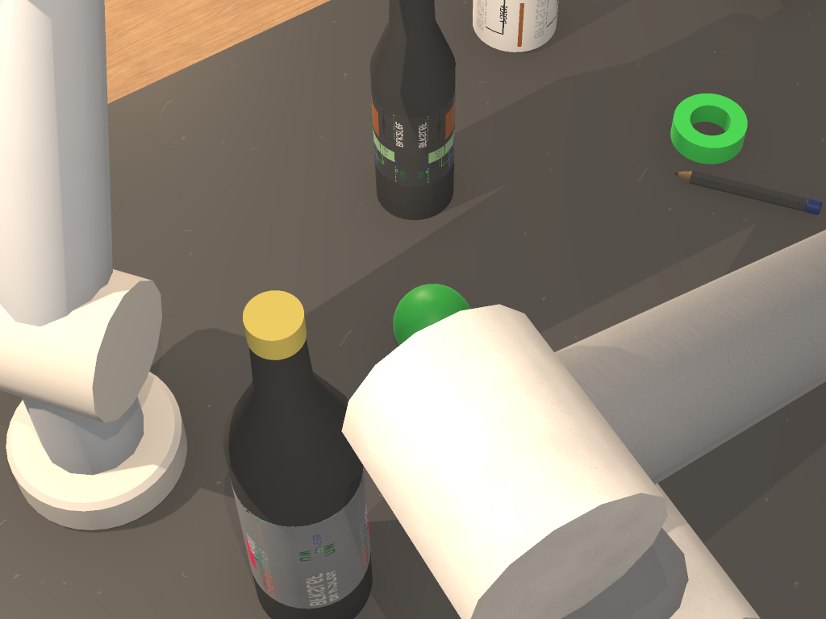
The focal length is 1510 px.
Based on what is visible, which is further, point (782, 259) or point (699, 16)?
point (699, 16)

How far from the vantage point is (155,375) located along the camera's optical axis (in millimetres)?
1072

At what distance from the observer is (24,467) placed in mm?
990

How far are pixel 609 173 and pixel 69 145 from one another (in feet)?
1.655

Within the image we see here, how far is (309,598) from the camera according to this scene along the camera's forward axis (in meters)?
0.913

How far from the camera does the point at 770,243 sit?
113.3cm

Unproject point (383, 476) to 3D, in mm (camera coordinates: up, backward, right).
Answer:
(-70, -632, -12)

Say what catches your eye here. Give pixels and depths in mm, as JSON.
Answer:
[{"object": "bottle", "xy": [296, 475], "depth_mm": 799}]

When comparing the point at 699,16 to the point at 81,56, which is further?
the point at 699,16

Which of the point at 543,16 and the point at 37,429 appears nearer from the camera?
the point at 37,429

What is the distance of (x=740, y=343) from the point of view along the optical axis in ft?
2.374

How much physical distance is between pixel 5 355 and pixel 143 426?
6.13 inches

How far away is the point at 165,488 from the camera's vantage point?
3.296 ft

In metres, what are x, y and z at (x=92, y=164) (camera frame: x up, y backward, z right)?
(0.079, -0.817, -0.174)

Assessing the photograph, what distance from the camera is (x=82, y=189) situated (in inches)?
32.27

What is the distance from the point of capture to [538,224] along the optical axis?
1147mm

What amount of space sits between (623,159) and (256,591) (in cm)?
45.6

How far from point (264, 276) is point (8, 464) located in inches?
9.06
